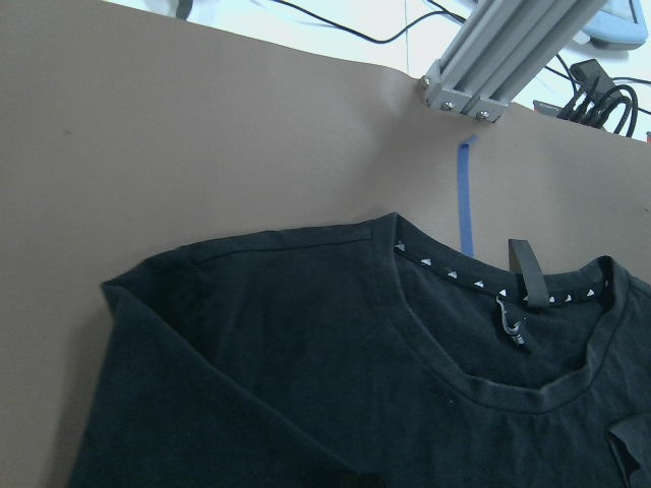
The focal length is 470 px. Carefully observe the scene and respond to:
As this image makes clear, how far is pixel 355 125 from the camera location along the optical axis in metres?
0.360

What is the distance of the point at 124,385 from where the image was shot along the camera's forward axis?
236 mm

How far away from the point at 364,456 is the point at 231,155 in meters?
0.207

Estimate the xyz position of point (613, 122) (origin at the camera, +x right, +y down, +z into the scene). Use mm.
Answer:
(331, -143, 542)

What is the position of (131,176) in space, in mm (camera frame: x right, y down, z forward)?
(-121, -44, 294)

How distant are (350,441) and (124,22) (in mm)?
320

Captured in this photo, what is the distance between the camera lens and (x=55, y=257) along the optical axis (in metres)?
0.263

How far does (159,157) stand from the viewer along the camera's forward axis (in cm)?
30.5

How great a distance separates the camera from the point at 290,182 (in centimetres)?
32.5

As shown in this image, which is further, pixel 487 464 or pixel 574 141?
pixel 574 141

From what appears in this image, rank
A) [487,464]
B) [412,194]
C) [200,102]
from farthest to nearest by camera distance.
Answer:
[412,194]
[200,102]
[487,464]

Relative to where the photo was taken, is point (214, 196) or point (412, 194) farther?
point (412, 194)

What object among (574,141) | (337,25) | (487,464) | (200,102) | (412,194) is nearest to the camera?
(487,464)

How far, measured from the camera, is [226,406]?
0.236 m

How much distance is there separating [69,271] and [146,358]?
0.070 m

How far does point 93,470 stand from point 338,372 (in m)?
0.134

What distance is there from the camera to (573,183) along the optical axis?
0.403 meters

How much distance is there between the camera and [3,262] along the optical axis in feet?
0.835

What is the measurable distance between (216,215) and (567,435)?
0.874 feet

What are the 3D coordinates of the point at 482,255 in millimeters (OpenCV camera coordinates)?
(115, 6, 348)

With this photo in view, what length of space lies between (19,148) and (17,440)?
165mm

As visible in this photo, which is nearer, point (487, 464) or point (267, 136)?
point (487, 464)

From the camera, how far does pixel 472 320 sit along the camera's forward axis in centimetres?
31.8
